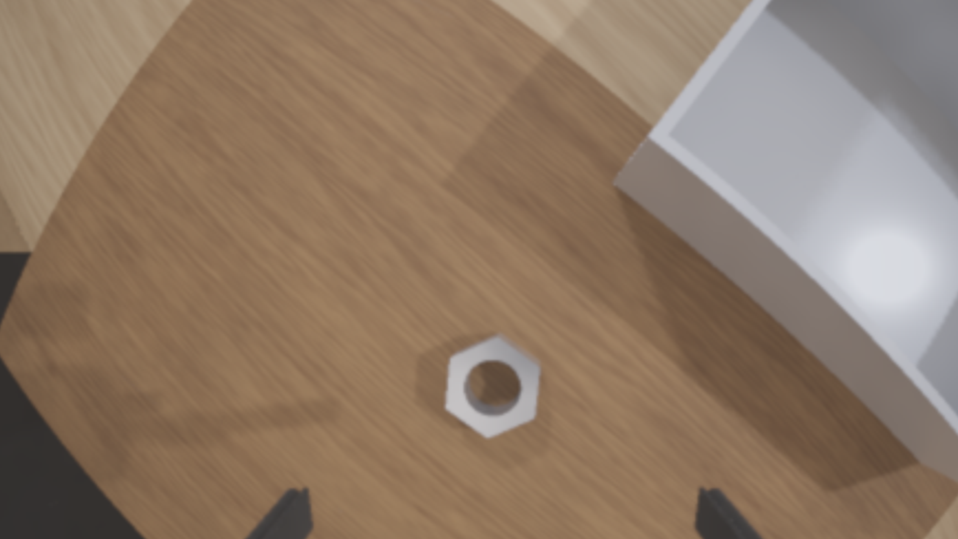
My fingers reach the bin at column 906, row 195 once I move 209 mm right, 91 mm up and 137 mm forward.
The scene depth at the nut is 251 mm.
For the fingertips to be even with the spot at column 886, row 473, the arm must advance 132 mm.
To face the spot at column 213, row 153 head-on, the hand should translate 152 mm left and 109 mm up.
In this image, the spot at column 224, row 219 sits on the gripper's left.
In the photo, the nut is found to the left of the gripper.
